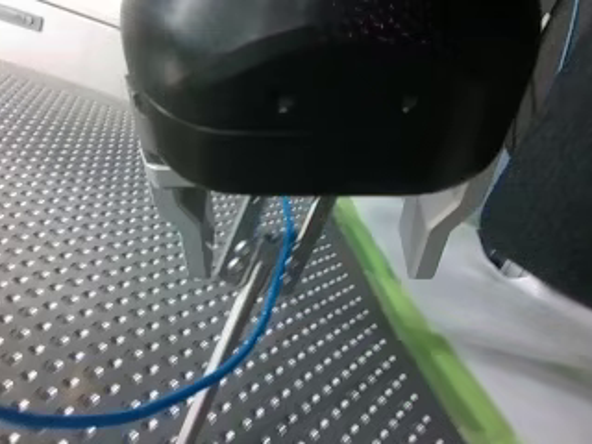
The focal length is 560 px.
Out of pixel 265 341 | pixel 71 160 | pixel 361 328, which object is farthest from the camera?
pixel 71 160

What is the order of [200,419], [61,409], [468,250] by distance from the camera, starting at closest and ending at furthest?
[200,419] → [61,409] → [468,250]

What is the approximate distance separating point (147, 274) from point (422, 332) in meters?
0.24

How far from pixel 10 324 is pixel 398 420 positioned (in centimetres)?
23.5

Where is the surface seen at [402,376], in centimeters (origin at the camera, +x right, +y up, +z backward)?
(7.6, -11.1, -40.4)

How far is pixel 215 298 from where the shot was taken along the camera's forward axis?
1.303 ft

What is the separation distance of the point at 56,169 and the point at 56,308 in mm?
210

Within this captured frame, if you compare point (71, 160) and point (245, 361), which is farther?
point (71, 160)

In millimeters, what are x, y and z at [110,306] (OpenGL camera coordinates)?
(-115, -52, -342)

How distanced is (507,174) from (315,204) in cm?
77.6

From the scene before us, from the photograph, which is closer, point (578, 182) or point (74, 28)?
point (578, 182)

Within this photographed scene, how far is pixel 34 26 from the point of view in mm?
1105

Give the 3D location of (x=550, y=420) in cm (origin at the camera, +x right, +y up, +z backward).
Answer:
(19.2, -15.0, -43.2)

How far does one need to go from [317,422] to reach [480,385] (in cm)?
17.2

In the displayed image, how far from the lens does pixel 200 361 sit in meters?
0.33

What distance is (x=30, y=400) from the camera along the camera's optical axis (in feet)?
0.82

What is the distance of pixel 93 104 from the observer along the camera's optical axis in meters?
0.70

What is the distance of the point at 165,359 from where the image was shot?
1.046 ft

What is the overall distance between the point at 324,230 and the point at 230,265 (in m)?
0.42

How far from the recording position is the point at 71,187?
46.9 centimetres

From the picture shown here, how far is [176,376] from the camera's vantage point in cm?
30.6

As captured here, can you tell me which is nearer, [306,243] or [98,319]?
[306,243]

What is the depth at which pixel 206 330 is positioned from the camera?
0.36 m
